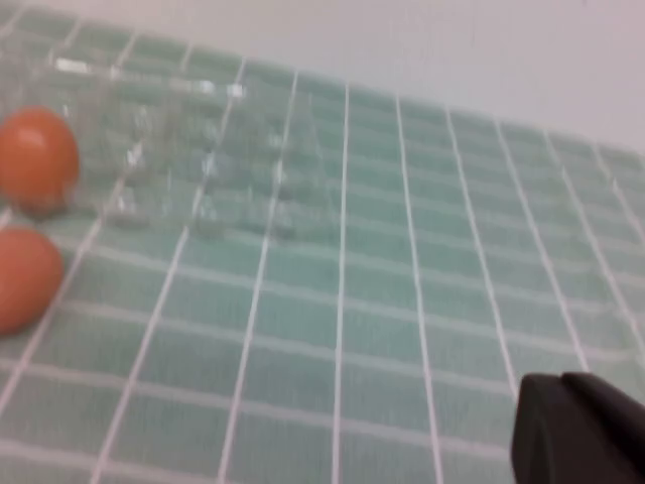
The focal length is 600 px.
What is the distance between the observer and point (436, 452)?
0.305 m

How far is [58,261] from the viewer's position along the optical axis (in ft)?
0.969

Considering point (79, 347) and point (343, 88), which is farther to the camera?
point (343, 88)

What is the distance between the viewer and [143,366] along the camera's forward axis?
0.981 feet

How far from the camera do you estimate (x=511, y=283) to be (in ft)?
1.381

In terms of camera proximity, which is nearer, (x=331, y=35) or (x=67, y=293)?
(x=67, y=293)

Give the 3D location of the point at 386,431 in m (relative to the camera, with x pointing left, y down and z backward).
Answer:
(-0.036, 0.092, -0.305)

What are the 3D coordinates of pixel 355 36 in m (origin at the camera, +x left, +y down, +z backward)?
(-0.036, -0.188, -0.540)

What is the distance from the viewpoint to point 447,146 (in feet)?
1.787

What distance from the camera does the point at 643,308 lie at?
44.1cm

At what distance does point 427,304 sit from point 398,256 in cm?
4.3

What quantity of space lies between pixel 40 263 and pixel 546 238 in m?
0.364

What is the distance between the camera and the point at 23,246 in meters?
0.279

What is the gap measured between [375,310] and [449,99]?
0.290 m

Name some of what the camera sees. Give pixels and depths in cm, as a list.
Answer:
- tray (202, 152): 44.0 cm

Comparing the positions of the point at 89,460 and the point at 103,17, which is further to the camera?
the point at 103,17

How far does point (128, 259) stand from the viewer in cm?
34.4

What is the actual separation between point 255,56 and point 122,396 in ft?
1.212
